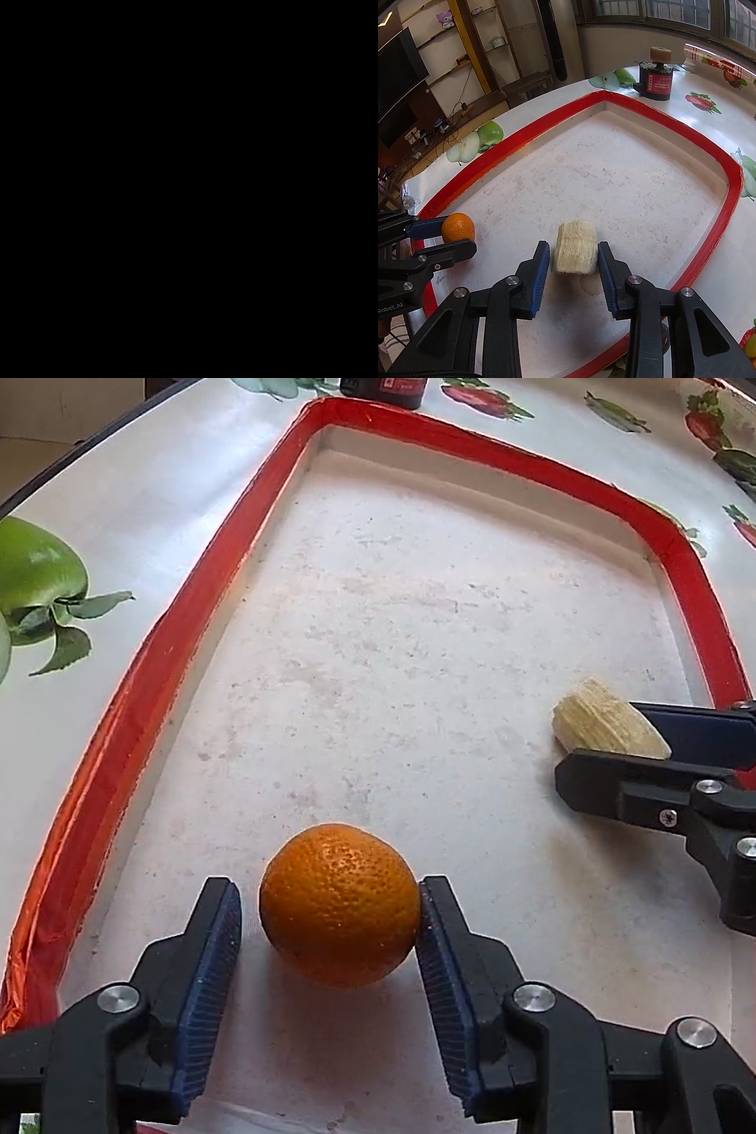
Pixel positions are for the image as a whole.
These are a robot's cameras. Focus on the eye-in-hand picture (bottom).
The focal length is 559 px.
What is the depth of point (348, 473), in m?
0.249
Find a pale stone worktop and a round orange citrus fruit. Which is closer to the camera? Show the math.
Pale stone worktop: pixel (441, 626), depth ≈ 19.8 cm
Round orange citrus fruit: pixel (340, 904), depth ≈ 10.5 cm
Comparison: 10.5 < 19.8
Closer: round orange citrus fruit
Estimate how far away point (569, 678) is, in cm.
19.6
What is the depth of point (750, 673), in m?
0.233
